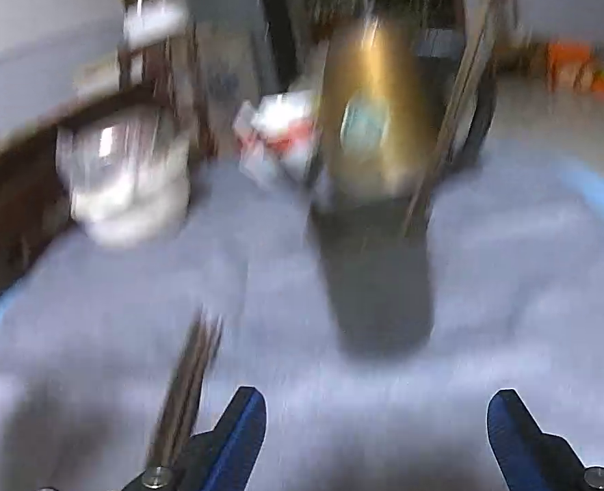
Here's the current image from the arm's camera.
**Question:** Is the spot at (x=169, y=20) less than 290 centimetres out from the lens? Write 1 for yes and 0 for no.
**Answer:** 1

**Question:** hey which is further back, the spot at (x=577, y=94) or the spot at (x=572, y=469)
**Answer:** The spot at (x=577, y=94).

**Question:** Which sits closer to the camera, the spot at (x=594, y=195) or the spot at (x=287, y=139), in this frame?
**Answer:** The spot at (x=594, y=195).

